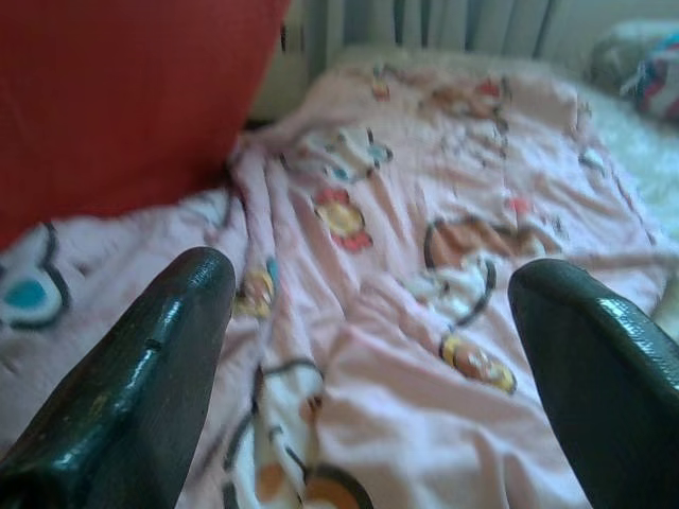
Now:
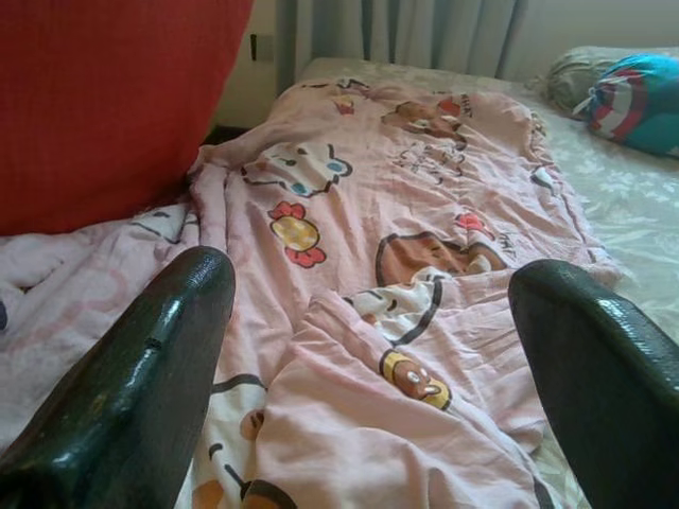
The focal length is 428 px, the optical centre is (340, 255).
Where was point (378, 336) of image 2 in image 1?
[434, 320]
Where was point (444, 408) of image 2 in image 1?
[510, 393]
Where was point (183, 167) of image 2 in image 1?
[222, 153]
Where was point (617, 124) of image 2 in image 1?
[671, 101]
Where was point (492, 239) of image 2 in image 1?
[544, 222]
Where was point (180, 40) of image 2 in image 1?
[227, 22]
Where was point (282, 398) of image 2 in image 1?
[340, 381]
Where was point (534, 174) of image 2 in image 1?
[582, 156]
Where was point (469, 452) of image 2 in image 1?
[542, 437]
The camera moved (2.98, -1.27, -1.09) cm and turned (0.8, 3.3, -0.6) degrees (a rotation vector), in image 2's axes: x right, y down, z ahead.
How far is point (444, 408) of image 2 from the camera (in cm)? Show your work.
Match in image 1: (510, 393)
Lens distortion: small
Without the rotation = (510, 393) rotated by (-0.8, -3.3, 0.6) degrees = (481, 398)
Shift in x = 481 - 444 = 37 px
Pixels from centre = 481 - 340 = 141 px
Depth = (focal length * move right - pixels from centre * move ahead) / shift = (428 * 2.98 - 141 * (-1.09)) / 37 = (1275.44 - (-153.69)) / 37 = 1429.13 / 37 = 38.6 cm
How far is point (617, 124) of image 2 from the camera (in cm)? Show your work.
Match in image 1: (671, 101)
Lens distortion: small
Without the rotation = (671, 101) rotated by (-0.8, -3.3, 0.6) degrees = (633, 117)
Shift in x = 633 - 617 = 16 px
Pixels from centre = 633 - 340 = 293 px
Depth = (focal length * move right - pixels from centre * move ahead) / shift = (428 * 2.98 - 293 * (-1.09)) / 16 = (1275.44 - (-319.37)) / 16 = 1594.81 / 16 = 99.7 cm
